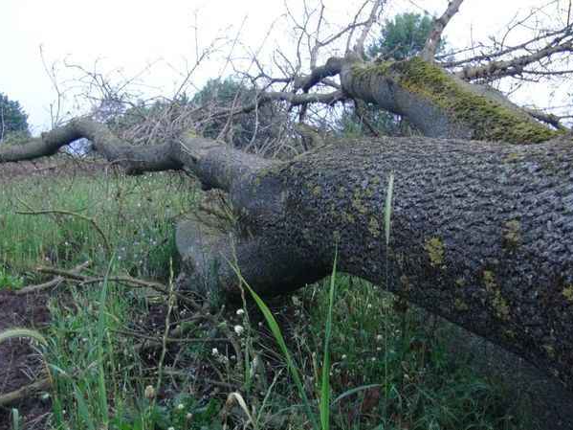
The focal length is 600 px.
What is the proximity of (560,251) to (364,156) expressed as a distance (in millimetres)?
1073

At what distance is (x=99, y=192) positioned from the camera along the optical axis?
626 centimetres

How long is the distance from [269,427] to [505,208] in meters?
1.20

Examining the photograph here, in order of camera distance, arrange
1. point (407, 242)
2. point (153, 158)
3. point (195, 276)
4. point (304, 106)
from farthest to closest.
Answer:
point (304, 106) > point (153, 158) > point (195, 276) > point (407, 242)

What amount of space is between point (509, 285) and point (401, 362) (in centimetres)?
118

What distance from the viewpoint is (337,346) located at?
112 inches

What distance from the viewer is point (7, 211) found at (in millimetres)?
5743

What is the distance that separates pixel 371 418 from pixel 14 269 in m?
3.15

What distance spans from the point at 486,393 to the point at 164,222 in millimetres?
3154

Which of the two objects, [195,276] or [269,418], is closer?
[269,418]

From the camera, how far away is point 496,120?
10.2 feet

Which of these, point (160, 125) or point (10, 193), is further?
point (10, 193)

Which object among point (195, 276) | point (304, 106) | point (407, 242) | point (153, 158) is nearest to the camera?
point (407, 242)

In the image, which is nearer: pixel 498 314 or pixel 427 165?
pixel 498 314

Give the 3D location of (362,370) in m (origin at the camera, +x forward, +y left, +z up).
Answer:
(2.65, -0.33, -0.68)

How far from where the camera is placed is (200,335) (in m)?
3.02

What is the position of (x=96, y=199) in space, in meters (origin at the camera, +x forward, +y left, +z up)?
(5.87, 1.83, 0.15)

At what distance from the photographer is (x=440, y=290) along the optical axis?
1.73 metres

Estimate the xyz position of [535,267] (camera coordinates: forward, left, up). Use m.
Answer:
(1.36, -0.57, -0.12)

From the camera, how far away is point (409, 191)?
1.91 m

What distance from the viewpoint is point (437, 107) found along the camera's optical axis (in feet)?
11.7

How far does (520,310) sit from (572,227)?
236mm

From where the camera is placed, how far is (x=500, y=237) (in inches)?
58.4
